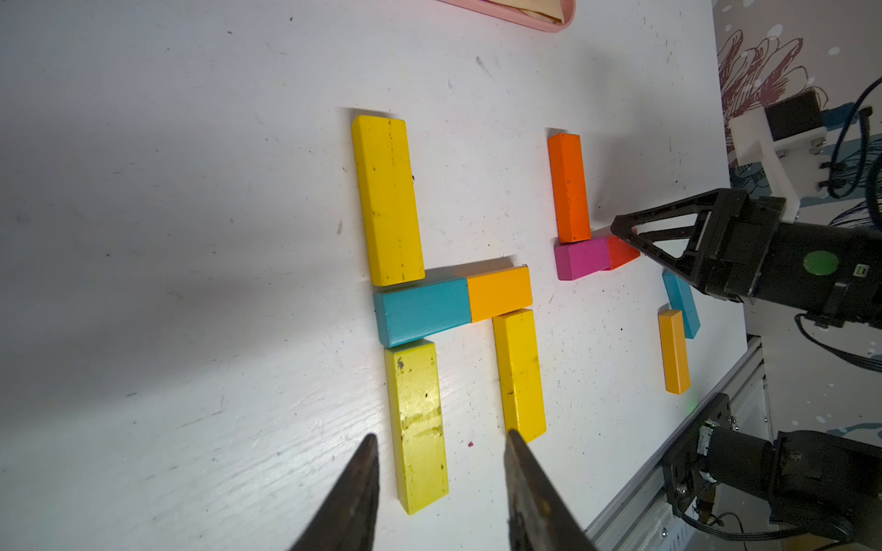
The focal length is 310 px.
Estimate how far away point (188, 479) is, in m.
0.14
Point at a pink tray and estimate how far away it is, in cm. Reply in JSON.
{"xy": [525, 21], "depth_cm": 25.6}
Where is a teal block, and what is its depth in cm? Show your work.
Location: (421, 311)
Endpoints: (419, 285), (427, 335)
Apparent size = sqrt((427 - 419)**2 + (335 - 285)**2) = 51 px
Real size ~ 2.9 cm
Distance from the camera = focal length * real size / apparent size = 310 * 2.9 / 51 = 17.6 cm
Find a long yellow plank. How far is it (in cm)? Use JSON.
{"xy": [512, 326], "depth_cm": 22.6}
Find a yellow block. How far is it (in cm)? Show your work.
Location: (378, 134)
Endpoints: (361, 202), (414, 195)
Apparent size = sqrt((414 - 361)**2 + (202 - 195)**2) = 53 px
Real size ~ 3.1 cm
Distance from the camera = focal length * real size / apparent size = 310 * 3.1 / 53 = 18.1 cm
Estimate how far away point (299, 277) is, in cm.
16.4
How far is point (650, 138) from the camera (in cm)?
38.0
